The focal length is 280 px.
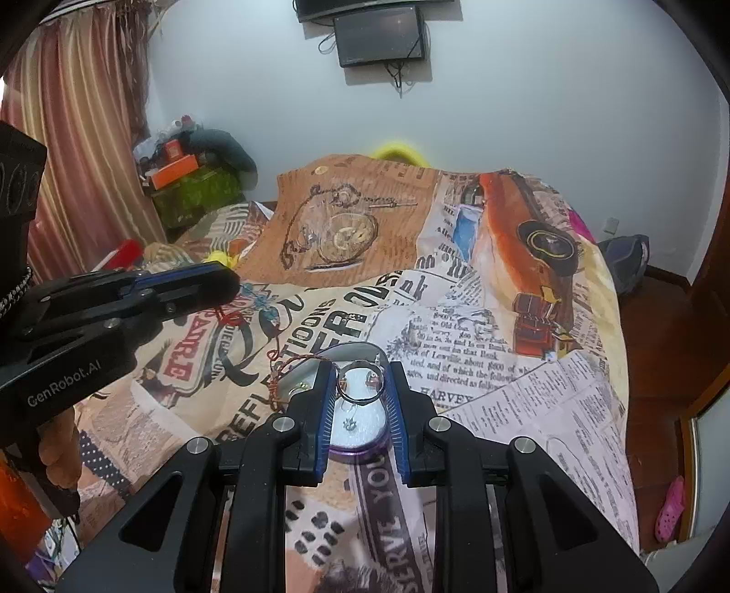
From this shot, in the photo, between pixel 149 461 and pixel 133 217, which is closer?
pixel 149 461

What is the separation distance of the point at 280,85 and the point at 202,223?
86.6 cm

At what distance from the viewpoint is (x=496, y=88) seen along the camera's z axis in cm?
85.8

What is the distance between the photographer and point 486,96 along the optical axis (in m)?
0.906

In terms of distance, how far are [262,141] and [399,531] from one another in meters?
1.790

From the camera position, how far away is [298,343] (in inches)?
11.43

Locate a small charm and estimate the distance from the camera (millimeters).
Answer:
(350, 423), 203 millimeters

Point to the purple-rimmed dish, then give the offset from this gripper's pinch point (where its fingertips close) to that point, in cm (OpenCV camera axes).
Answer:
(361, 449), offset (0.3, 6.8, 5.1)

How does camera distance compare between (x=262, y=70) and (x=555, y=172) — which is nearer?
(x=555, y=172)

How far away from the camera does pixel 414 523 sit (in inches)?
5.78

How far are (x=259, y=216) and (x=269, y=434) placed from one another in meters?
1.034

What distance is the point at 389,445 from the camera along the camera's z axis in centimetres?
20.4

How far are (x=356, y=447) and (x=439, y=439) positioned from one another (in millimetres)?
126

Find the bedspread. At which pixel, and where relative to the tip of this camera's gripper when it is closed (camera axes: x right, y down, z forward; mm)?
(479, 319), offset (135, -16, 158)

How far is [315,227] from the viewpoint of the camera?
58.3 centimetres

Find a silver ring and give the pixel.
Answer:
[363, 381]

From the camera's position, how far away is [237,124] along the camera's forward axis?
1.372m

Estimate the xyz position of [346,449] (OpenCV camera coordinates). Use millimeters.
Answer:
(-6, 104, 179)

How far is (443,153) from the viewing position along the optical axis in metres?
1.181

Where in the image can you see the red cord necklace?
[274,379]

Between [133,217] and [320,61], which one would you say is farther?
[133,217]

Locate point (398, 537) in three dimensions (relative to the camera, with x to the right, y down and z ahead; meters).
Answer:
(0.029, 0.160, 0.140)
